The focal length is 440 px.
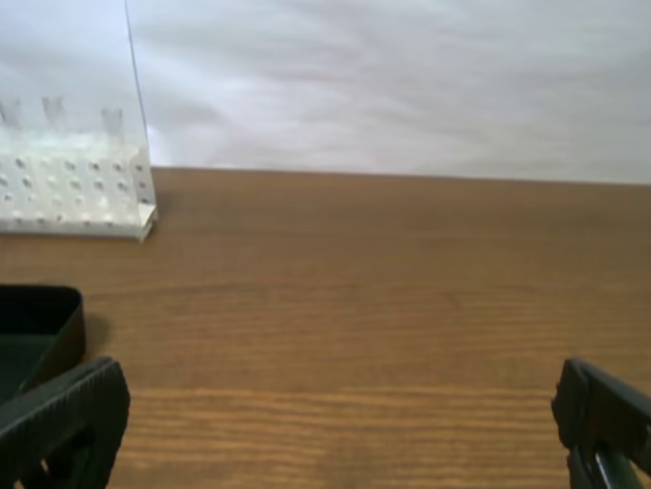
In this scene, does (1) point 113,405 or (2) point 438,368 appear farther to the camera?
(2) point 438,368

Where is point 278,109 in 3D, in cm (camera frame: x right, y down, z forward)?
(-6.1, -17.7, 58.7)

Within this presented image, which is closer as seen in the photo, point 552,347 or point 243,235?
point 552,347

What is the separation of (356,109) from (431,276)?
27.0cm

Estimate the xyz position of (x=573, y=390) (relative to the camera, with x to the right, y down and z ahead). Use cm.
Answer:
(4.9, 2.9, 8.6)

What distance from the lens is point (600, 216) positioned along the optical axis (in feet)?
1.854

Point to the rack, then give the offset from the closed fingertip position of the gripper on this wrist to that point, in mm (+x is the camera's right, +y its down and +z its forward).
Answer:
[44, 192], offset (-277, -81, 340)

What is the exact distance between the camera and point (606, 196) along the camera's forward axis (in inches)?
24.45

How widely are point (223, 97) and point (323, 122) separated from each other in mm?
133

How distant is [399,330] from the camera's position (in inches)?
14.40

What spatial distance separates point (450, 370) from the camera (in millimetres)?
329

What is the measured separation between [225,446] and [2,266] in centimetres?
29.4

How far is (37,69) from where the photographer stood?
1.807 ft

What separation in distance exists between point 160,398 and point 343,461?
129mm

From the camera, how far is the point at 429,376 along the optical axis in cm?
32.3

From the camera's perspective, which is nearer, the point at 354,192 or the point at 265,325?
the point at 265,325

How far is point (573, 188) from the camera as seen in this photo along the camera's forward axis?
63.7 centimetres

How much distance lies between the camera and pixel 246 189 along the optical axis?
0.578m
